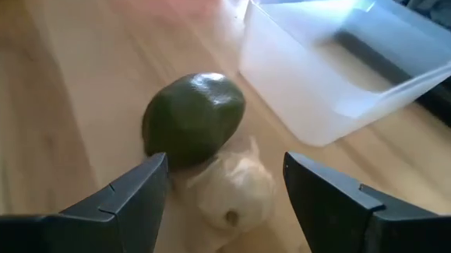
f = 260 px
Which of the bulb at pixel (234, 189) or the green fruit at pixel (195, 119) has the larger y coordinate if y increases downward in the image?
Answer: The bulb
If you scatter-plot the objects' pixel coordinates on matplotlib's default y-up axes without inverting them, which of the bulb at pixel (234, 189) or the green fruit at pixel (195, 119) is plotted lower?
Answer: The green fruit
